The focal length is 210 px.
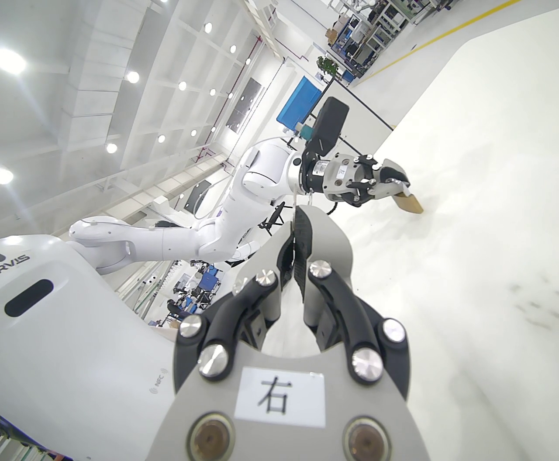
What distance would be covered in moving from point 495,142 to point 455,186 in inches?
2.66

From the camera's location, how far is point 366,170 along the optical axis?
1.058 feet

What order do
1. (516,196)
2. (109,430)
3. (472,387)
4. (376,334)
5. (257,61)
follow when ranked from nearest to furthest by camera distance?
(376,334) → (472,387) → (516,196) → (109,430) → (257,61)

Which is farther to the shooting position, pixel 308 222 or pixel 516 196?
pixel 516 196

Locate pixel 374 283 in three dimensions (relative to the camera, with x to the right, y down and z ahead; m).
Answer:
(0.127, 0.092, 0.308)

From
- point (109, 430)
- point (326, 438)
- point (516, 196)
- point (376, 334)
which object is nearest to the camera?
point (326, 438)

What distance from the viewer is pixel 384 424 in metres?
0.044

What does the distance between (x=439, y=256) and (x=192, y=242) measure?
0.484 meters

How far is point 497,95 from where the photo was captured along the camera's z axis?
27.9cm

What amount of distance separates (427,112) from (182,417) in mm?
574

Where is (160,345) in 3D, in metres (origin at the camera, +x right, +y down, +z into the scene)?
(-0.229, 0.223, 0.353)

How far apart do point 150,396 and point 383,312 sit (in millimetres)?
365

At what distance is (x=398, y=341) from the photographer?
0.212ft

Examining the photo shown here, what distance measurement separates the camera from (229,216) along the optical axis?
45.9 centimetres

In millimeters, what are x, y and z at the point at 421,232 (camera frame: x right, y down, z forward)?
(178, 15, 279)

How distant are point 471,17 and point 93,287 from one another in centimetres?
348.1

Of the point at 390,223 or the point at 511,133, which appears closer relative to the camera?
the point at 511,133

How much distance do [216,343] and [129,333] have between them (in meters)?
0.399

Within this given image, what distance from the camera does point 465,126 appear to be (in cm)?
30.9

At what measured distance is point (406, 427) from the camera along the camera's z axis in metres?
0.044

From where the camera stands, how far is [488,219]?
0.207m

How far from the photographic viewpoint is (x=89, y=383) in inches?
10.10

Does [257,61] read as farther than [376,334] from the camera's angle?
Yes
